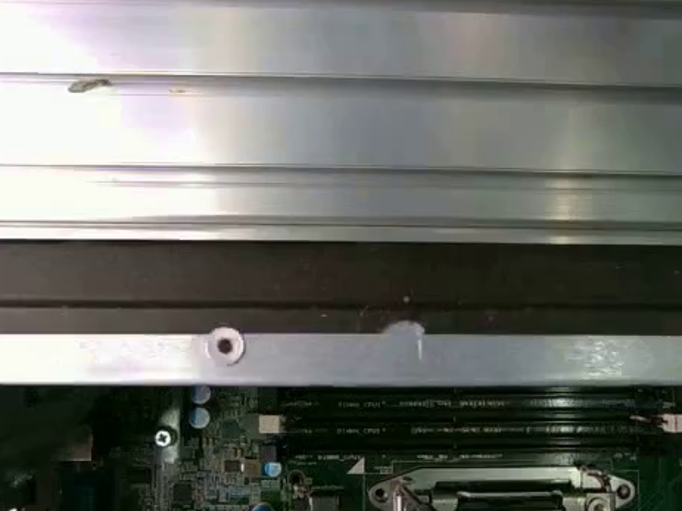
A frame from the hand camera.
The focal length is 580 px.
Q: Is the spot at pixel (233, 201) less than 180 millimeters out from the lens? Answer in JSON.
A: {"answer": false}
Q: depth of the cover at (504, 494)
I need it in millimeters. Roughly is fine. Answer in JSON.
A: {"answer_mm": 209}
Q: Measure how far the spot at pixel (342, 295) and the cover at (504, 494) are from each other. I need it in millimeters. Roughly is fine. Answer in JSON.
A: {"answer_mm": 170}
